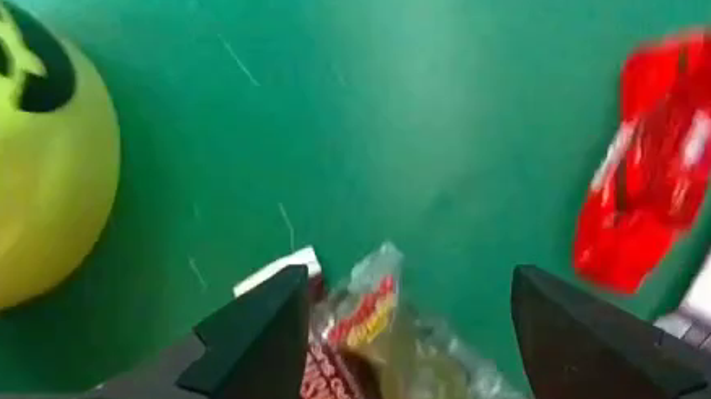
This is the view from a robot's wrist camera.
Looking at this photo, what's the depth of the point at x=392, y=23?
(A) 176 mm (B) 51 mm (C) 117 mm (D) 78 mm
(A)
Could you check if the point at x=93, y=51 is closer to the camera than 300 mm?
(A) Yes (B) No
(A)
What distance is the point at x=260, y=287 from the camera at?
(A) 31 mm (B) 94 mm (C) 18 mm (D) 54 mm
(B)
Does the camera see the point at x=544, y=223 from a shorter distance than the point at x=221, y=343?
(A) No (B) Yes
(A)
